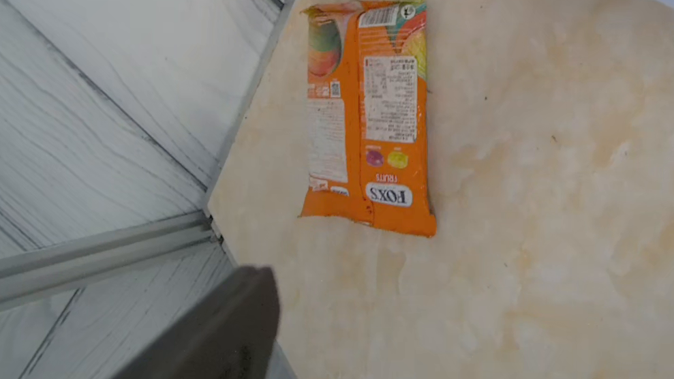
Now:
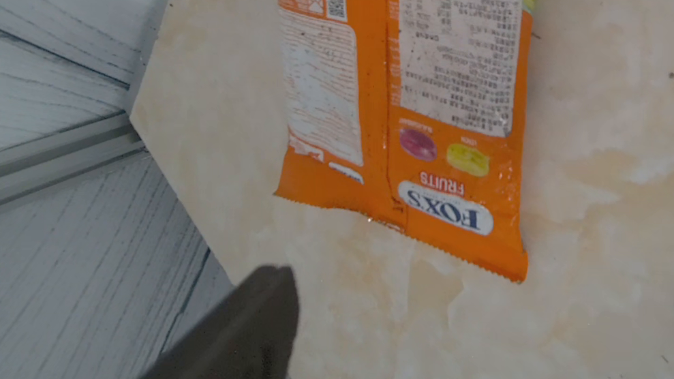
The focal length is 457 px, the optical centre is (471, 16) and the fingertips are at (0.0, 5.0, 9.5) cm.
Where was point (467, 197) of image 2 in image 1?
[399, 182]
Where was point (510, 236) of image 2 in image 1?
[422, 203]
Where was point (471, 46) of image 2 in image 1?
[396, 97]
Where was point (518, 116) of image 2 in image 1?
[421, 132]
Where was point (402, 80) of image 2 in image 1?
[366, 124]
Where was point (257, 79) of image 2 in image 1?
[293, 152]
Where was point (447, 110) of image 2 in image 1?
[387, 134]
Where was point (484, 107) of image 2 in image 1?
[403, 127]
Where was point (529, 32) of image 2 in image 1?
[424, 89]
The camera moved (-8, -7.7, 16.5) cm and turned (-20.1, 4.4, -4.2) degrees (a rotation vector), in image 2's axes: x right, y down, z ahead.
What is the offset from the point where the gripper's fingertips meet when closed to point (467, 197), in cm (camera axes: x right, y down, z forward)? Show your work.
In image 1: (399, 182)
Lens distortion: small
Without the rotation = (399, 182) rotated by (20.1, -4.4, 4.2) degrees = (362, 10)
Parallax in y = 10 − 197 = -187 px
Pixels from centre = 10 − 16 = -6 px
Depth = (focal length × move down − pixels from centre × move ahead) / parallax = (457 × (-7.7) − (-6) × 16.5) / (-187) = (-3518.9 − (-99)) / (-187) = -3419.9 / (-187) = 18.3 cm
Right of the camera ≈ -0.2 cm
Down from the camera ≈ 6.8 cm
Offset = (right, down, depth) − fingertips = (-0.2, 6.8, 18.3) − (0.0, 5.0, 9.5) = (-0.2, 1.8, 8.8) cm
Between the fingers? no
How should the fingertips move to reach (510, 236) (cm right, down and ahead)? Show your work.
In image 1: (422, 203)
Lens distortion: small
Without the rotation = (422, 203) rotated by (20.1, -4.4, 4.2) degrees = (384, 29)
Parallax in y = 29 − 236 = -207 px
Pixels from centre = 29 − 16 = 13 px
Depth = (focal length × move down − pixels from centre × move ahead) / parallax = (457 × (-7.7) − 13 × 16.5) / (-207) = (-3518.9 − 214.5) / (-207) = -3733.4 / (-207) = 18.0 cm
Right of the camera ≈ 1.5 cm
Down from the camera ≈ 8.1 cm
Offset = (right, down, depth) − fingertips = (1.5, 8.1, 18.0) − (0.0, 5.0, 9.5) = (1.5, 3.1, 8.5) cm
Between the fingers? no
